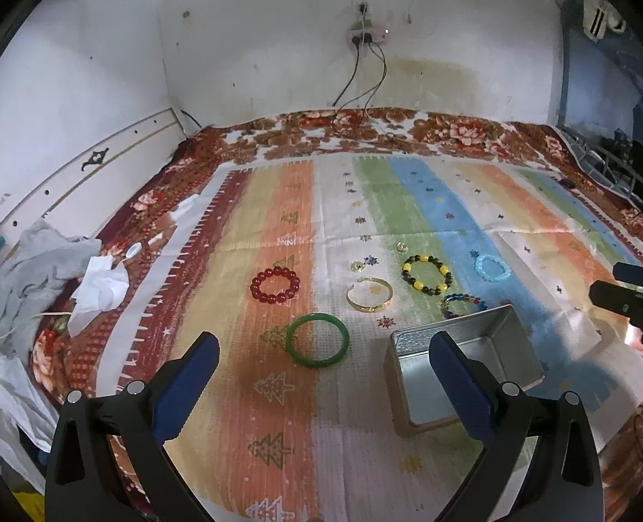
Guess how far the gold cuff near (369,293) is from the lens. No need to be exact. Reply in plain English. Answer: Estimated at 35 cm.
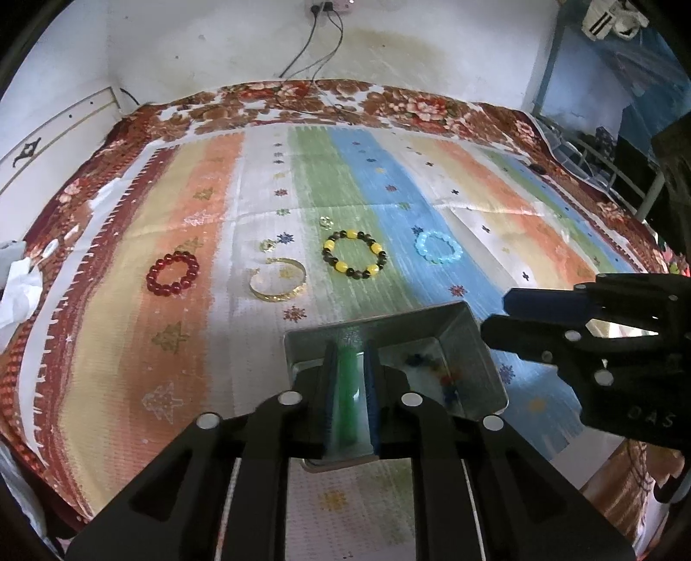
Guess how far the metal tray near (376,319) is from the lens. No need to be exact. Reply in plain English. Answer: Estimated at 18 cm.
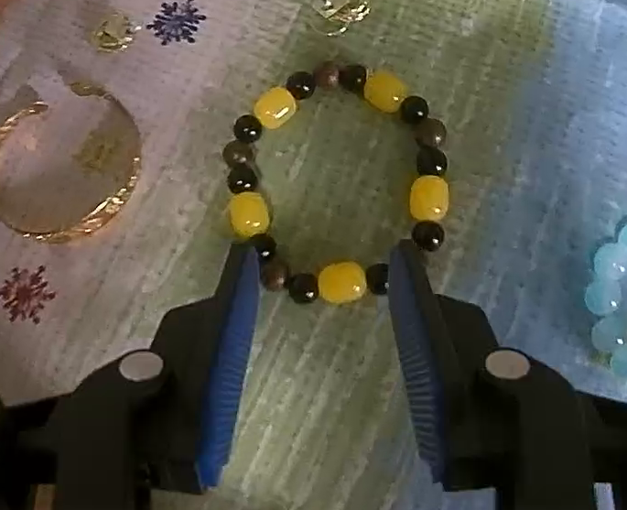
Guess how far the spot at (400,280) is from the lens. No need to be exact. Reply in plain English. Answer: Estimated at 12 cm.
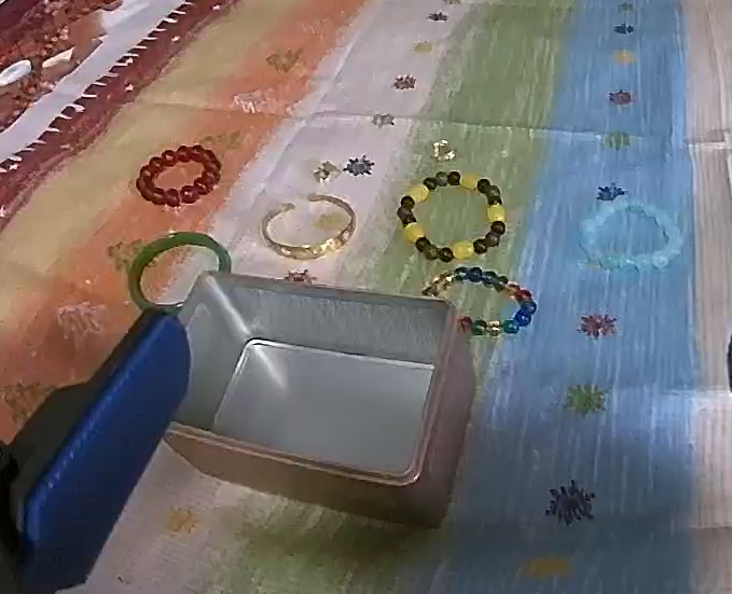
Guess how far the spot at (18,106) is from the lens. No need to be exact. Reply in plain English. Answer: Estimated at 65 cm.
